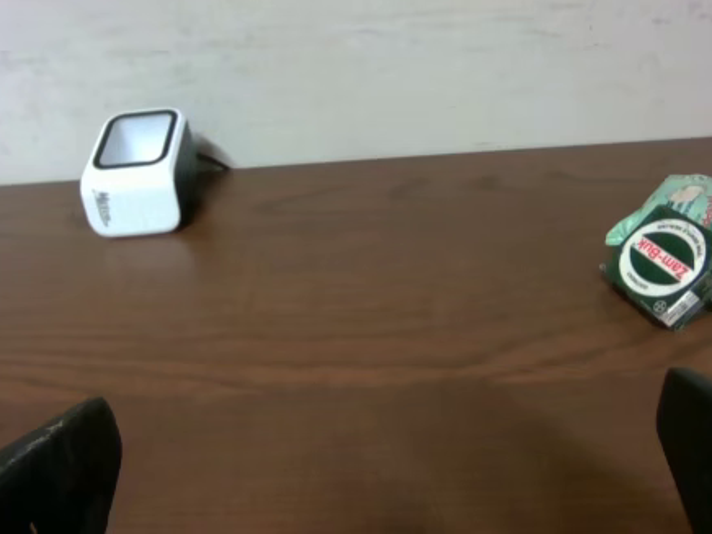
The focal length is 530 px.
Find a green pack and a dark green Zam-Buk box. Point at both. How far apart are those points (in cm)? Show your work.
Green pack: at (698, 196), depth ~ 39.7 cm
Dark green Zam-Buk box: at (673, 265), depth ~ 33.6 cm
Gap across the image ~ 7.2 cm
Depth gap = 39.7 - 33.6 = 6.1 cm
Distance = sqrt(gap across the image**2 + depth gap**2) = sqrt(7.2**2 + 6.1**2) = 9.4 cm
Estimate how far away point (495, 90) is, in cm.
56.9
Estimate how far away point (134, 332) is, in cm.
38.3
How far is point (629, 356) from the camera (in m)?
0.325
